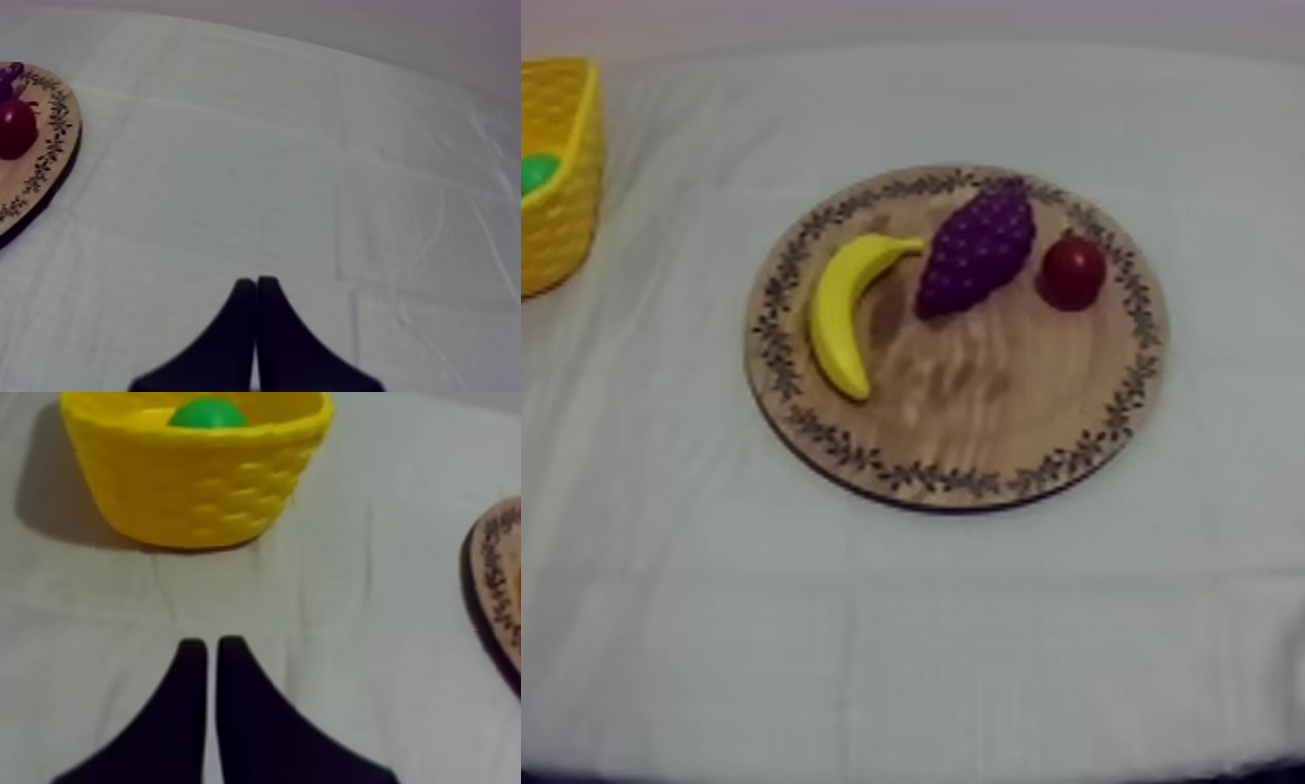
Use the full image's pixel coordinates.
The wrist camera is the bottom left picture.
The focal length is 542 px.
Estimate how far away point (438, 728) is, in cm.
31.1
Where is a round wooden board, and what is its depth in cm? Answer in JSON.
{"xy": [518, 652], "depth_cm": 34.9}
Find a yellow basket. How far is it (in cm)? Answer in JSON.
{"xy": [198, 483], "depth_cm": 35.2}
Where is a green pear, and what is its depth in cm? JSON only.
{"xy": [207, 412], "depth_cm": 43.5}
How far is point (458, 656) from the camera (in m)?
0.36
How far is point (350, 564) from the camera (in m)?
0.42
